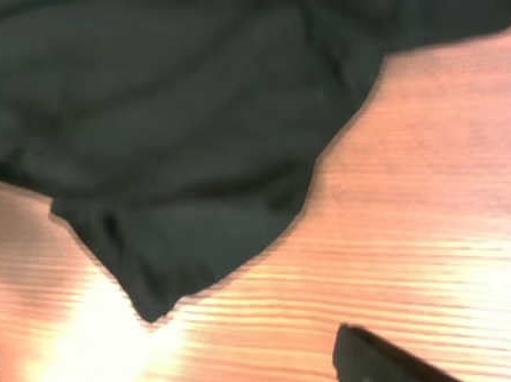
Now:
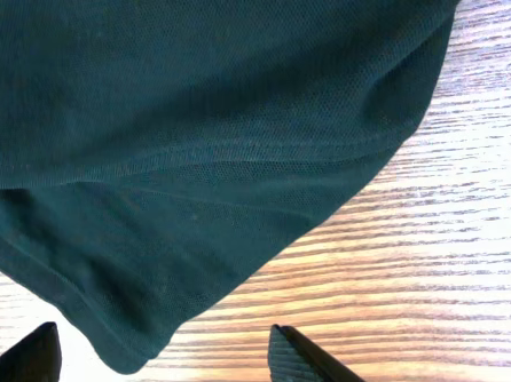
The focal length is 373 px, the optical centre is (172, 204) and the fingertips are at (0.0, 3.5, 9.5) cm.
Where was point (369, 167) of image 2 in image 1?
[276, 221]
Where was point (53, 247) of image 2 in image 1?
[121, 247]
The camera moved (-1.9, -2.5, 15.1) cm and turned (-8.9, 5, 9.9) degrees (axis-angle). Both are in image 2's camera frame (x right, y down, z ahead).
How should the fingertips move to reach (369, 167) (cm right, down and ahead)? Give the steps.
Match in image 1: (276, 221)
Lens distortion: small
Without the rotation = (276, 221) rotated by (8.9, -5, -9.9) degrees = (239, 148)
Disparity in x = 239 - 369 = -130 px
Pixels from centre = 239 - 172 = 67 px
Depth = (focal length × move right - pixels from centre × move ahead) / disparity = (373 × (-1.9) - 67 × 15.1) / (-130) = (-708.7 - 1011.7) / (-130) = -1720.4 / (-130) = 13.2 cm
Right of the camera = (x - centre x) × depth / focal length = (369 - 172) × 13.2 / 373 = 7.0 cm
Down from the camera = (y - centre y) × depth / focal length = (167 - 204) × 13.2 / 373 = -1.3 cm
Offset = (right, down, depth) - fingertips = (7.0, -1.3, 13.2) - (0.0, 3.5, 9.5) = (7.0, -4.8, 3.7) cm
Between the fingers? no
